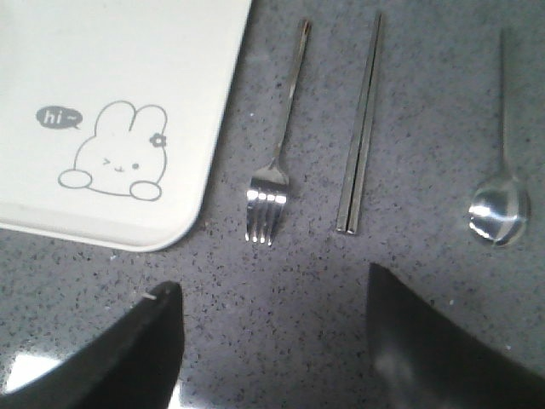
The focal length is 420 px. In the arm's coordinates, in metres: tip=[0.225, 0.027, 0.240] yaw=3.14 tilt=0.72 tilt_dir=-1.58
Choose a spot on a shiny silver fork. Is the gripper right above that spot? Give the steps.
Shiny silver fork: at (267, 191)
Going straight down, the gripper lands at: (279, 332)
Error right in the image ~ -0.005 m
Error up in the image ~ 0.088 m
Image right, in the arm's axes = (cos(yaw), sin(yaw)) = (cos(3.14), sin(3.14)) = (-1.000, 0.002)
Image up, in the arm's axes = (-sin(yaw), cos(yaw)) = (-0.002, -1.000)
Move = error right * image right + error up * image up = -0.005 * (-1.000, 0.002) + 0.088 * (-0.002, -1.000) = (0.005, -0.088) m
Target = tip + move = (0.225, 0.027) + (0.005, -0.088) = (0.230, -0.061) m
Distance to move = sqrt(0.005**2 + (-0.088)**2) = 0.088 m
Lined up (within 0.02 m)? 0.088 >= 0.02, so no
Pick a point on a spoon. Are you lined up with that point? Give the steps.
Spoon: at (500, 204)
Going straight down, the gripper lands at: (279, 332)
Error right in the image ~ 0.146 m
Error up in the image ~ 0.077 m
Image right, in the arm's axes = (cos(yaw), sin(yaw)) = (cos(3.14), sin(3.14)) = (-1.000, 0.002)
Image up, in the arm's axes = (-sin(yaw), cos(yaw)) = (-0.002, -1.000)
Move = error right * image right + error up * image up = 0.146 * (-1.000, 0.002) + 0.077 * (-0.002, -1.000) = (-0.146, -0.077) m
Target = tip + move = (0.225, 0.027) + (-0.146, -0.077) = (0.079, -0.050) m
Distance to move = sqrt((-0.146)**2 + (-0.077)**2) = 0.165 m
Lined up (within 0.02 m)? 0.165 >= 0.02, so no
